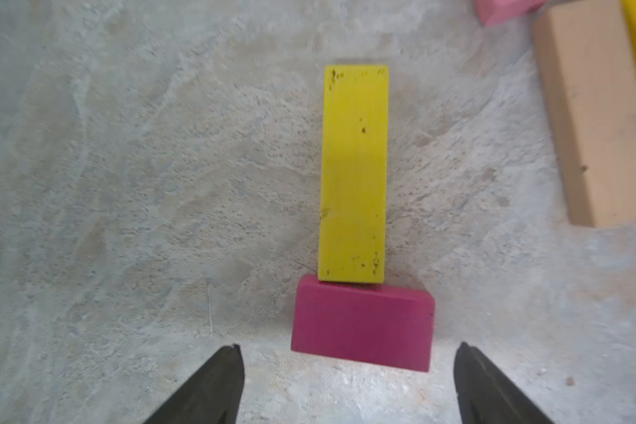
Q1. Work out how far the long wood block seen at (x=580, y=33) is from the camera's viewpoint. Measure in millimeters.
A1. It's about 120 mm away.

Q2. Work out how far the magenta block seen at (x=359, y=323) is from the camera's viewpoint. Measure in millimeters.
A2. It's about 116 mm away.

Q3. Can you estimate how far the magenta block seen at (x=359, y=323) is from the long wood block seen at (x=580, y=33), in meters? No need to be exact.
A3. Best guess: 0.14 m.

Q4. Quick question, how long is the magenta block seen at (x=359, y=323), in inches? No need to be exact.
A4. It's 2 in long.

